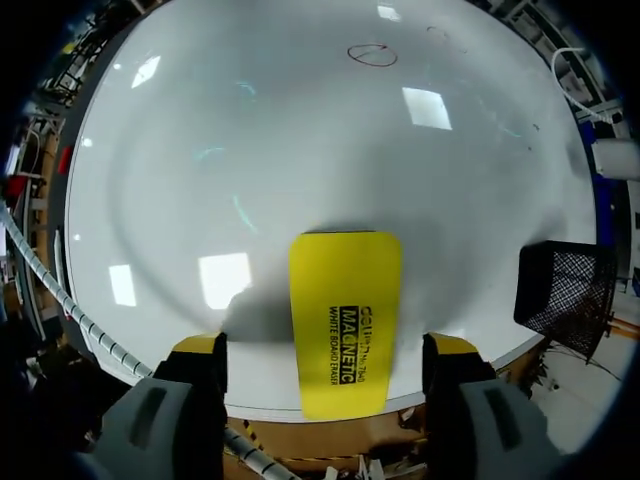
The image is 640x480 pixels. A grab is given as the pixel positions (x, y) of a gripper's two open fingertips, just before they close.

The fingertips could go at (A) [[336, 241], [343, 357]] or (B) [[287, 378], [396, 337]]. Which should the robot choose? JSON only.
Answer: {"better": "B", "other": "too_narrow"}

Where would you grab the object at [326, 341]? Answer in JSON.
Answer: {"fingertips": [[277, 332], [400, 324]]}

